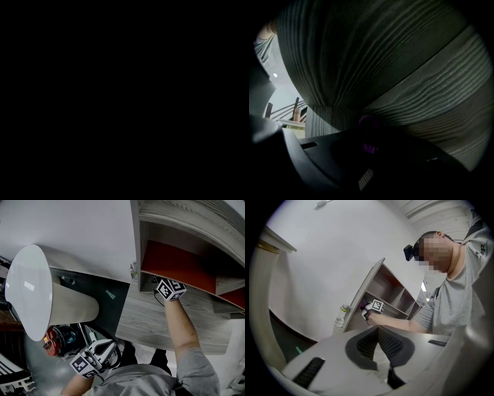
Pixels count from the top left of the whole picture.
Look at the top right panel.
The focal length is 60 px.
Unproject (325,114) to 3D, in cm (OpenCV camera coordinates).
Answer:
(-8.8, 3.2, 9.1)

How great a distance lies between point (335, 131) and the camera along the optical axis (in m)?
0.086

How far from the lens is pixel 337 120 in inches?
3.91

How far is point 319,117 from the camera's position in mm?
81

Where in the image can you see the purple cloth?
(367, 124)

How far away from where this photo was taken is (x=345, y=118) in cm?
11.0

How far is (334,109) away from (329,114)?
0.61 inches

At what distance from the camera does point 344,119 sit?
108 mm

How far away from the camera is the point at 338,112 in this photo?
0.108 metres

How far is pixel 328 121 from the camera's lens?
0.088 m

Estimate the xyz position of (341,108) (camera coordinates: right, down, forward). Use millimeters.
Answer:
(-65, 22, 115)

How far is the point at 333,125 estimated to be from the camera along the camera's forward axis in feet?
0.296
